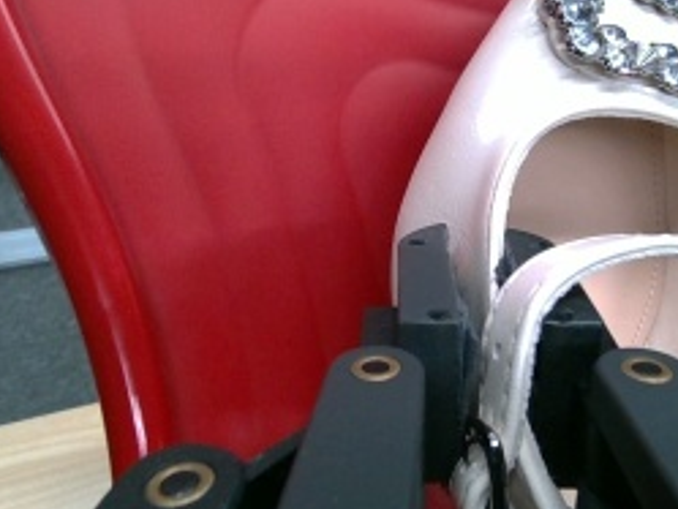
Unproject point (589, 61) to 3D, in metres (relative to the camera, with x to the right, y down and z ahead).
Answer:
(0.058, -0.045, 0.132)

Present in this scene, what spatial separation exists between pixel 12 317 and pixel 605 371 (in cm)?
133.0

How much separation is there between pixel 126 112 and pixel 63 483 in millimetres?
413

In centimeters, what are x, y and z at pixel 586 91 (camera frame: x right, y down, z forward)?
(5.7, -3.8, 13.1)

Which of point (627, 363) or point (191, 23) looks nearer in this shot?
point (627, 363)

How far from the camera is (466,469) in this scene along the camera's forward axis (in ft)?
0.270

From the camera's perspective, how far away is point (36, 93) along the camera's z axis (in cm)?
12.5

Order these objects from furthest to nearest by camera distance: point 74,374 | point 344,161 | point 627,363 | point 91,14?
point 74,374 → point 344,161 → point 91,14 → point 627,363

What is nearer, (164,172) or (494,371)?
(494,371)

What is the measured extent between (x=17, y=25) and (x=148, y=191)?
1.56 inches

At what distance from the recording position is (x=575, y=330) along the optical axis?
80 millimetres

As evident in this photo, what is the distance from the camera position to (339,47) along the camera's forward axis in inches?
6.00

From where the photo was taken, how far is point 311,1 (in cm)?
15.0

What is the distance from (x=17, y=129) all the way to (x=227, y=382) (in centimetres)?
6.9

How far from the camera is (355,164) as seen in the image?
0.154 m

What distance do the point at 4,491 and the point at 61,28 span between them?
1.410 feet

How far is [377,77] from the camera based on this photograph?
0.156m

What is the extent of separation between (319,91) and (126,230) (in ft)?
0.187

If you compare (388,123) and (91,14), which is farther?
(388,123)

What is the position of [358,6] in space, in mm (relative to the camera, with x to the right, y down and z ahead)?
(5, -64, 154)

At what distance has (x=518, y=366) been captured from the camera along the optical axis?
0.262 ft

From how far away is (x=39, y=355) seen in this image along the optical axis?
1.182m

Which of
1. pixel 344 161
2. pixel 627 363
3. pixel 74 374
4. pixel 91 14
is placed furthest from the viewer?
pixel 74 374
